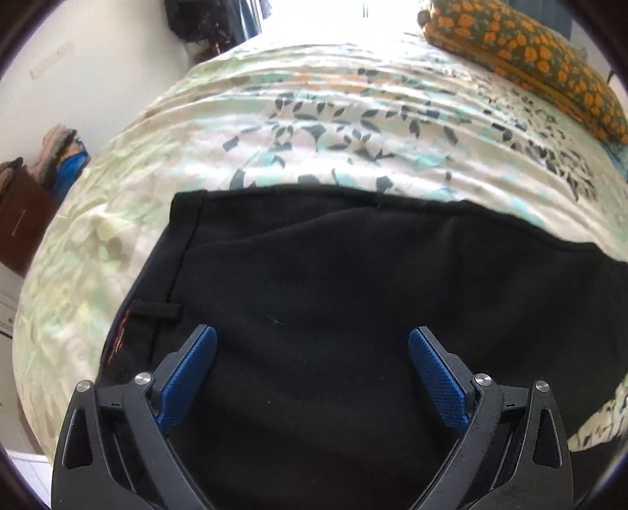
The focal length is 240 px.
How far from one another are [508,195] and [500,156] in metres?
0.069

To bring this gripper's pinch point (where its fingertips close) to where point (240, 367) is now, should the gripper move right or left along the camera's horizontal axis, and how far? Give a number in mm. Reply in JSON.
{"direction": "left", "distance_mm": 38}

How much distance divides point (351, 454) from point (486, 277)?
0.442 ft

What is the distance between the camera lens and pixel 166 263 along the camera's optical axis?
15.2cm

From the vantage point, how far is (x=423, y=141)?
20.4 centimetres

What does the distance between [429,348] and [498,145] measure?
0.280 meters

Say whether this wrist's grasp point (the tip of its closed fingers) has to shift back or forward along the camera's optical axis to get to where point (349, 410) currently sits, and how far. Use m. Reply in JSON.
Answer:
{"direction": "back", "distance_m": 0.025}

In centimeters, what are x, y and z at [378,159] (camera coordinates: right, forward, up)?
(5.9, 19.3, 8.7)

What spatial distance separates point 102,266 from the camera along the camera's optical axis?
0.170 m

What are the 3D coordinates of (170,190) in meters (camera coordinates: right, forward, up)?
(-0.139, 0.206, 0.069)

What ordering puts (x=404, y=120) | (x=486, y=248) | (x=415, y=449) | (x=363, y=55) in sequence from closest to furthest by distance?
(x=415, y=449), (x=486, y=248), (x=404, y=120), (x=363, y=55)

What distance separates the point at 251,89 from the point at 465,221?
13.54 inches

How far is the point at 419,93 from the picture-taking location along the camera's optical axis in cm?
26.5

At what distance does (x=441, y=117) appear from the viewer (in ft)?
0.755

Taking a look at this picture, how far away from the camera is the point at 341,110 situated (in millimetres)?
237

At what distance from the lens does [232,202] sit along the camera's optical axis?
174 millimetres

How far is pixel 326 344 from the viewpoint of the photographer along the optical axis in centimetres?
12.4

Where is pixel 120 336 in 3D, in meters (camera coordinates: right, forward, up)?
(-0.135, 0.126, -0.055)

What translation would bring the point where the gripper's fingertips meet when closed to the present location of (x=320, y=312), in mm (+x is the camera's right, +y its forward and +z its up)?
(5, 2, 6)

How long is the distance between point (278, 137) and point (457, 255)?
0.642 ft

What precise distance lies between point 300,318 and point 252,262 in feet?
0.151

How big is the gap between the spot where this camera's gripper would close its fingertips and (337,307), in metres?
0.017

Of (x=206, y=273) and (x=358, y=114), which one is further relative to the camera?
(x=358, y=114)

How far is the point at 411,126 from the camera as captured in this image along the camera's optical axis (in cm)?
21.6

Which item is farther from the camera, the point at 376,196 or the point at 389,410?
the point at 376,196

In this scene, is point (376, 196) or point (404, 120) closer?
point (376, 196)

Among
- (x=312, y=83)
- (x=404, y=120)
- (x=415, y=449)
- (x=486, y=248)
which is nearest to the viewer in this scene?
(x=415, y=449)
